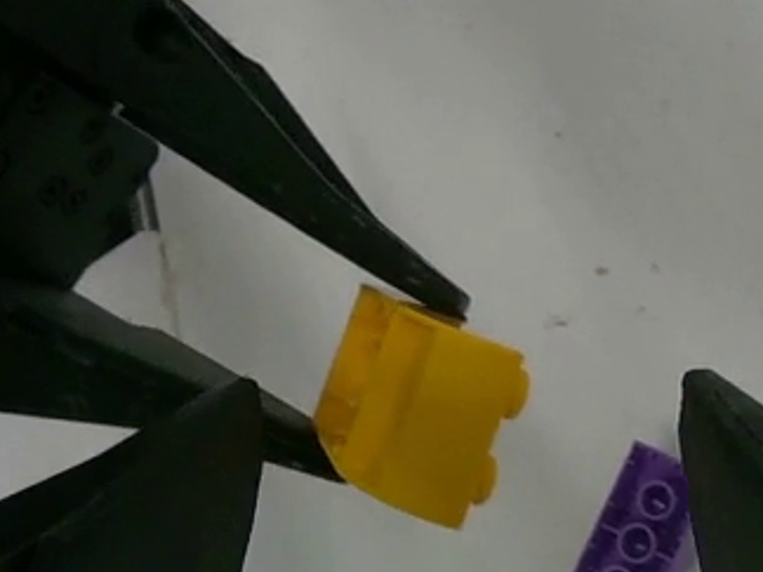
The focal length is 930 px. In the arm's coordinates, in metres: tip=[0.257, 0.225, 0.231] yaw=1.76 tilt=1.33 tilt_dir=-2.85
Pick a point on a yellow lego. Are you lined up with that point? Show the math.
Yellow lego: at (418, 396)
Going straight down, the gripper lands at: (497, 412)
Error right in the picture ≈ -0.012 m
Error up in the picture ≈ 0.002 m
Picture right, in the arm's axes = (cos(yaw), sin(yaw)) = (cos(1.76), sin(1.76)) = (-0.188, 0.982)
Picture up, in the arm's axes = (-sin(yaw), cos(yaw)) = (-0.982, -0.188)
Move = error right × picture right + error up × picture up = -0.012 × (-0.188, 0.982) + 0.002 × (-0.982, -0.188) = (0.000, -0.012) m
Goal = tip + move = (0.257, 0.225) + (0.000, -0.012) = (0.257, 0.213) m
Length of the move = √(0.000² + (-0.012)²) = 0.012 m
Lined up (within 0.02 m)? 0.012 < 0.02, so yes
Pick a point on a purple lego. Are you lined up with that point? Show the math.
Purple lego: at (632, 568)
Going straight down, the gripper lands at: (497, 412)
Error right in the picture ≈ -0.028 m (measured in the arm's xy plane; from this camera angle, the point appears right of the landing spot)
Error up in the picture ≈ -0.002 m
Picture right, in the arm's axes = (cos(yaw), sin(yaw)) = (cos(1.76), sin(1.76)) = (-0.188, 0.982)
Picture up, in the arm's axes = (-sin(yaw), cos(yaw)) = (-0.982, -0.188)
Move = error right × picture right + error up × picture up = -0.028 × (-0.188, 0.982) + (-0.002) × (-0.982, -0.188) = (0.007, -0.027) m
Goal = tip + move = (0.257, 0.225) + (0.007, -0.027) = (0.264, 0.198) m
Length of the move = √(0.007² + (-0.027)²) = 0.028 m
Lined up (within 0.02 m)? 0.028 ≥ 0.02, so no
